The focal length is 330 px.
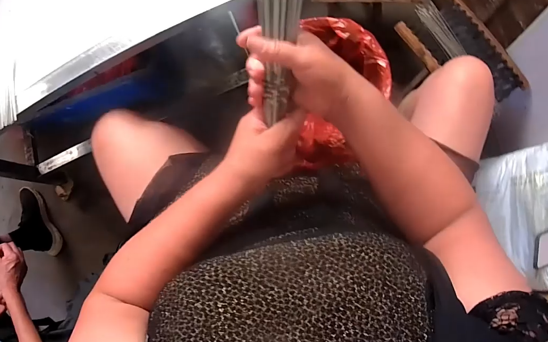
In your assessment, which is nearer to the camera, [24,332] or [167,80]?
[24,332]

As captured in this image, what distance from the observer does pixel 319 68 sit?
30.2 cm

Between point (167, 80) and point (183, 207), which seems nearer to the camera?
point (183, 207)

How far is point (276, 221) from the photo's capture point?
40.6cm

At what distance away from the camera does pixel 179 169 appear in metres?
0.484

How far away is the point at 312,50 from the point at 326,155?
338mm

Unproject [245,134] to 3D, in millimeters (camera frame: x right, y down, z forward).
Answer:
(-31, -40, 350)

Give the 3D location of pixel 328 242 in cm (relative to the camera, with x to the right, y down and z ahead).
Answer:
(4.8, 6.2, 27.8)

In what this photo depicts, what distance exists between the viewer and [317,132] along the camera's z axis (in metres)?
0.611

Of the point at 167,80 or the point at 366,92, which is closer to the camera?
the point at 366,92

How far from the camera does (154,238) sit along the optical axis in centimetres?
32.7

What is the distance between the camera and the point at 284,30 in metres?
0.312

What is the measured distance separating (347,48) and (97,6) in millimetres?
505

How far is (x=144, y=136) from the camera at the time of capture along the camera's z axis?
1.525 feet

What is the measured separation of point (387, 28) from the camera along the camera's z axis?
827 millimetres

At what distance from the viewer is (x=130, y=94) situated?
83.4 centimetres

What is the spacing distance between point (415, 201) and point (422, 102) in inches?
8.84

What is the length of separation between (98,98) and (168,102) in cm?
21.1

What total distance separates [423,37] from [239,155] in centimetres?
56.4

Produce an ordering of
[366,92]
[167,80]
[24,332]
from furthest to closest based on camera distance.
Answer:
[167,80]
[24,332]
[366,92]

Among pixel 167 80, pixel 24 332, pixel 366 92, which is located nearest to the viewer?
pixel 366 92

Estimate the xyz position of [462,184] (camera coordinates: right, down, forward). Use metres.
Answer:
(0.211, 0.021, 0.321)

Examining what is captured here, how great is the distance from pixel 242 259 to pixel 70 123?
884 mm
